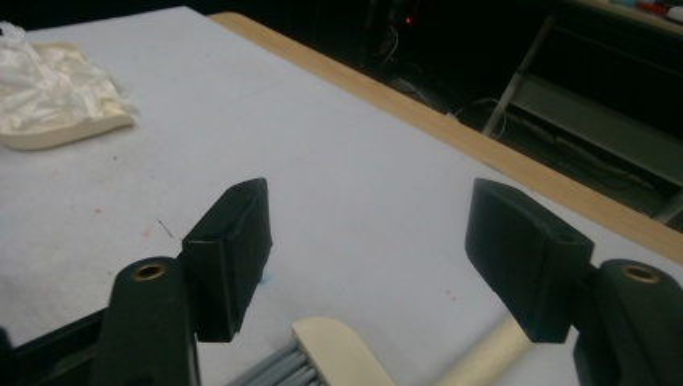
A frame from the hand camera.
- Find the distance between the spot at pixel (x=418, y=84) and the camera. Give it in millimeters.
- roughly 1910 mm
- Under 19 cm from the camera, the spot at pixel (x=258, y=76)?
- no
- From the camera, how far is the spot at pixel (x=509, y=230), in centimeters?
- roughly 8.3 cm
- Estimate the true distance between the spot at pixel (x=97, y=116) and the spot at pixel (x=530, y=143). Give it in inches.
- roughly 70.6 in
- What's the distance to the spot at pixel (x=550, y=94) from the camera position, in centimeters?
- roughly 144.3 cm
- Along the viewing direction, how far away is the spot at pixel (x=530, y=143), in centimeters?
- roughly 168.9 cm
